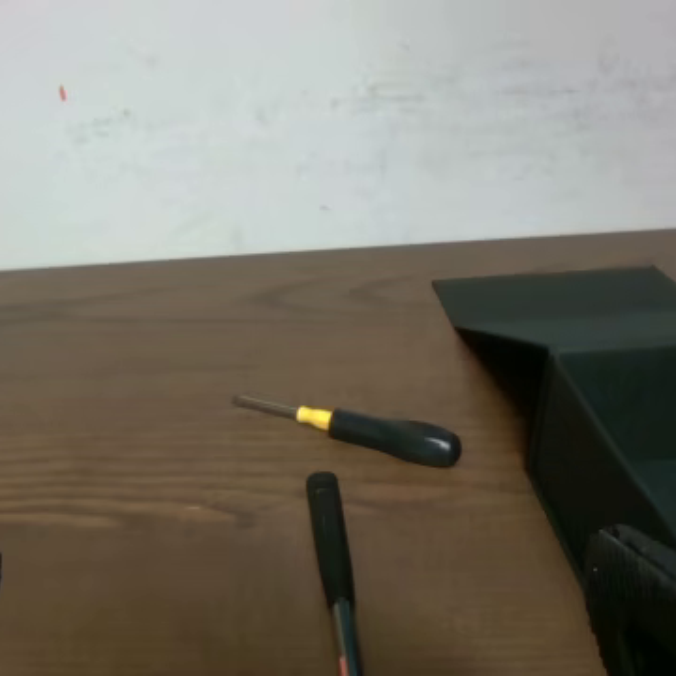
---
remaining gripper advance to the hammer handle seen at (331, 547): 14.9 centimetres
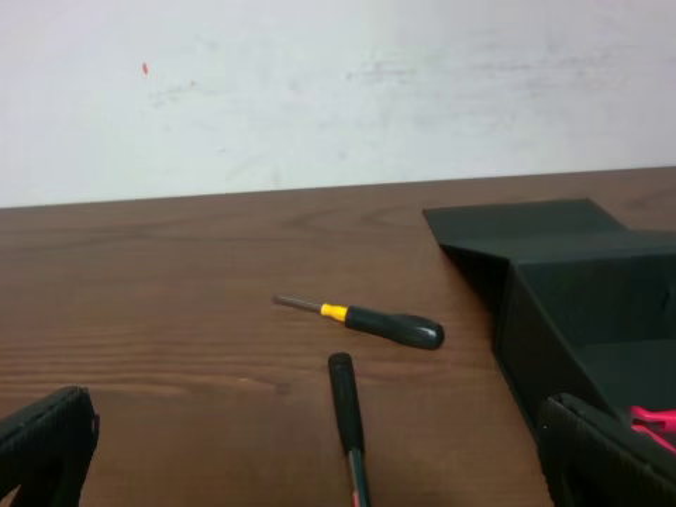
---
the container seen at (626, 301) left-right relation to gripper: right
